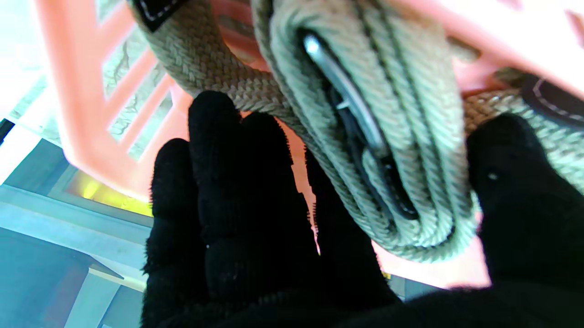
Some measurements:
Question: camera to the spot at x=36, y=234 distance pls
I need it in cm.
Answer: About 45.7 centimetres.

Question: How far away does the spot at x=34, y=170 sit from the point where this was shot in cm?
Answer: About 51.7 centimetres.

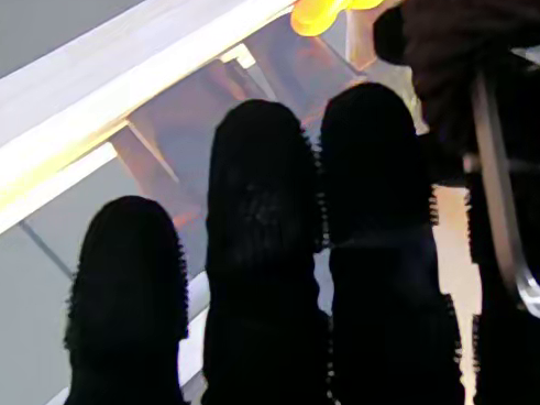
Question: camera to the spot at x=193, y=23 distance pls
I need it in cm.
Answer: About 41.8 centimetres.

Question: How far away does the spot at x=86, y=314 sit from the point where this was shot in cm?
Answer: About 10.5 centimetres.

